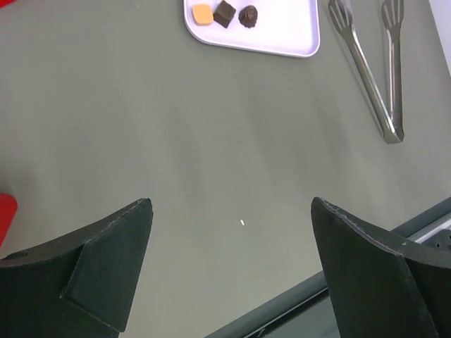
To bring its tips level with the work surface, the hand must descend 0.212 metres.
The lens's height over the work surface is 0.352 metres.
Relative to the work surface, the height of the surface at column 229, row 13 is 0.015 metres.
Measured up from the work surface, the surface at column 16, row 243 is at 0.000 metres.
